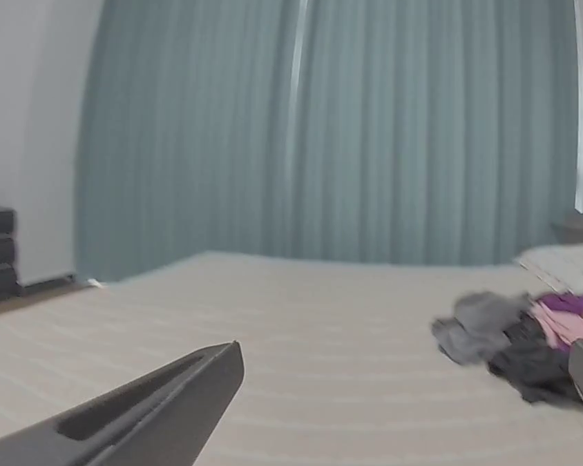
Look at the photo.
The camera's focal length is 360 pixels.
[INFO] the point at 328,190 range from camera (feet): 6.6
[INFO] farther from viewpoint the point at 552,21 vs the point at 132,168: point at 132,168
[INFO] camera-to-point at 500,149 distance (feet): 5.5
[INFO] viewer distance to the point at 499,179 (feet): 5.6
